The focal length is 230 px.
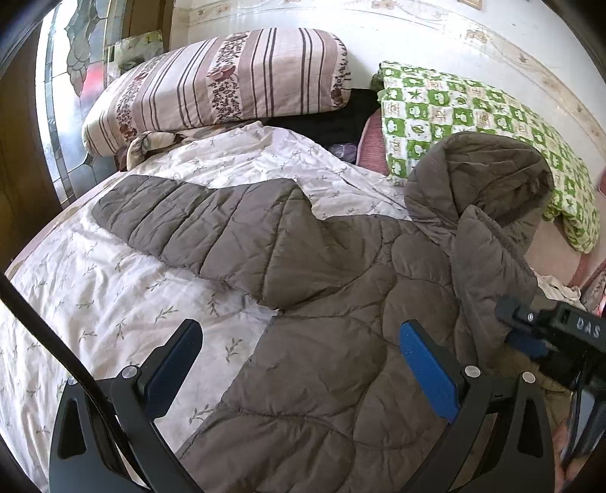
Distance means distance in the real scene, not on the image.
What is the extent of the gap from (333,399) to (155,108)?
62.9cm

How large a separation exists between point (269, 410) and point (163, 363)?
0.102 metres

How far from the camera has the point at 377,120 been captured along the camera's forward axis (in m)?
0.471

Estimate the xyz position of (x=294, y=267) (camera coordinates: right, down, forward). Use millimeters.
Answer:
(-7, 12, 218)

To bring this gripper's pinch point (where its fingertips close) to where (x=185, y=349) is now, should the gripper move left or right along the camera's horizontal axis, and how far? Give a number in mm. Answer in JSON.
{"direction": "left", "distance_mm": 50}

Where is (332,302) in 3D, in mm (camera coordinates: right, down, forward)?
(29, 46, 216)

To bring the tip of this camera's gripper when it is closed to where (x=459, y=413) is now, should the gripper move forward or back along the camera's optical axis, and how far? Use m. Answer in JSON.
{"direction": "back", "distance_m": 0.086}

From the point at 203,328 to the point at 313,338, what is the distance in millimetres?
105

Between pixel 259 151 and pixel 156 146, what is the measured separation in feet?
0.819

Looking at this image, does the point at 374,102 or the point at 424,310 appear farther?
the point at 374,102

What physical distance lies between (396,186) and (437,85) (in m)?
0.244

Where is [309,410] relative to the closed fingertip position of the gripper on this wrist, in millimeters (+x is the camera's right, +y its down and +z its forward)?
(6, 79, 11)

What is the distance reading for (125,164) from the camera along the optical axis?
15.92 inches

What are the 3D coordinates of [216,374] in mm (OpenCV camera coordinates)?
(-75, 106, 176)

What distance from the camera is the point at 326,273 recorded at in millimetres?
228

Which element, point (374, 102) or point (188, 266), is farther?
point (374, 102)

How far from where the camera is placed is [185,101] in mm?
392

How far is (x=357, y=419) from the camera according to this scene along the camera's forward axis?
0.460 ft

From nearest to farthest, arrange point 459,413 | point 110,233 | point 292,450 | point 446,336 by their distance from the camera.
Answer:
point 459,413 < point 292,450 < point 446,336 < point 110,233

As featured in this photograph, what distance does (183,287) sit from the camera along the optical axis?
0.756 feet

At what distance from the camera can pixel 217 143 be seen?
0.444 metres

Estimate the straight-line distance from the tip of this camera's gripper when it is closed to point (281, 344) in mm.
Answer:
67

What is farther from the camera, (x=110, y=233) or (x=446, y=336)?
(x=110, y=233)

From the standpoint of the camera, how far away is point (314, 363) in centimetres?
16.9

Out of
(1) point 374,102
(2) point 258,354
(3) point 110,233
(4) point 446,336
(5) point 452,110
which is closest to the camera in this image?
(2) point 258,354

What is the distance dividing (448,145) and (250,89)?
1.285 feet

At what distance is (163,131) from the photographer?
43.6 centimetres
